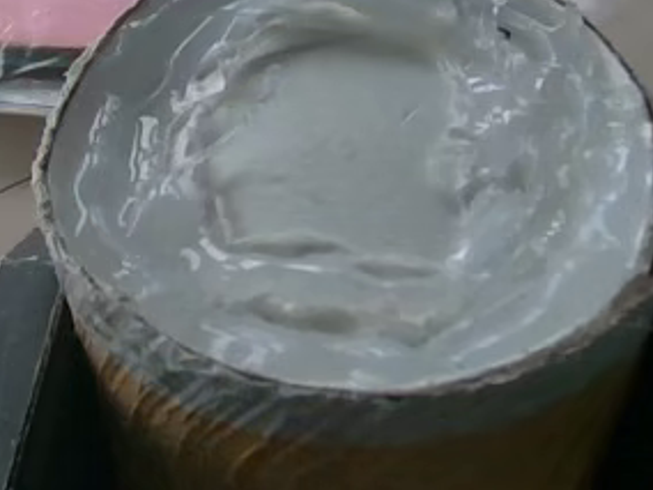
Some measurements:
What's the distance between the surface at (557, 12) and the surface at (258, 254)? 1.4 in
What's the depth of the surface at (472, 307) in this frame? 2.5 in
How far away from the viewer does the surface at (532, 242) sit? 2.7 in
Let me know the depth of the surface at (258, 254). 2.6 in
